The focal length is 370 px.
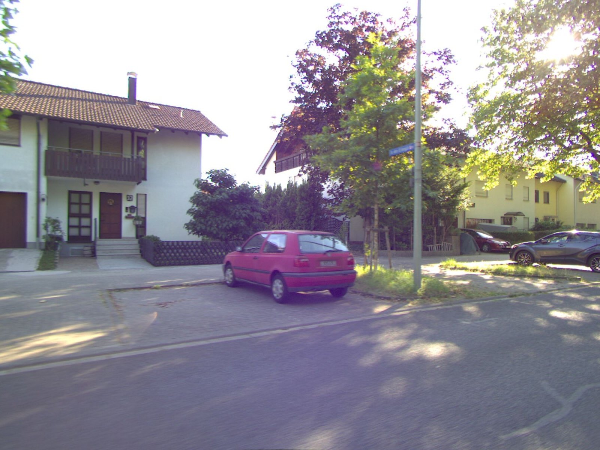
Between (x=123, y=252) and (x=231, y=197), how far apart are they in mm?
5049

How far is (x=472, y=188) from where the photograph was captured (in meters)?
31.5

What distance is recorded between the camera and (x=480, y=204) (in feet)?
105

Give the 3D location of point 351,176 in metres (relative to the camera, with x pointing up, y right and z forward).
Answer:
(1.27, 1.41, 10.15)

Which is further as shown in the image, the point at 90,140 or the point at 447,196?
the point at 447,196

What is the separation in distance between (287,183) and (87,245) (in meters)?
13.4

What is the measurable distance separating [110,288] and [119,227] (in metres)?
9.73

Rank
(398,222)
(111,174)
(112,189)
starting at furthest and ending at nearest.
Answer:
1. (398,222)
2. (112,189)
3. (111,174)

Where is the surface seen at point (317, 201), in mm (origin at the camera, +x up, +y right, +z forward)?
(1446, 1052, 23389)

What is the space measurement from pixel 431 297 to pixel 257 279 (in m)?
3.70

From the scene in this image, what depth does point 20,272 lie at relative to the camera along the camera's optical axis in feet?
33.3

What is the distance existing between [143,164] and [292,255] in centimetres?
1336

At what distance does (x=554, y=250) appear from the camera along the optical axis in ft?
51.7

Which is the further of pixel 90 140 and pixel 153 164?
pixel 153 164

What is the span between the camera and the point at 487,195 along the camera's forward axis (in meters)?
32.6

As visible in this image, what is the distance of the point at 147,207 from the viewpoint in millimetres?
17715

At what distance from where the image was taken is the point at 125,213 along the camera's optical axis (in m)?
17.1

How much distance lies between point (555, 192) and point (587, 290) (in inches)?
1478

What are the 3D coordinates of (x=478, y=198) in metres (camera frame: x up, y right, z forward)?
(2.16, 15.06, 31.87)

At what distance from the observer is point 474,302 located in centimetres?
773

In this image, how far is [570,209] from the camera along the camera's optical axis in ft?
131

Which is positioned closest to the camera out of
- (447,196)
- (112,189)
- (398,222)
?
(112,189)

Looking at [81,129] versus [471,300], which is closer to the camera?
[471,300]
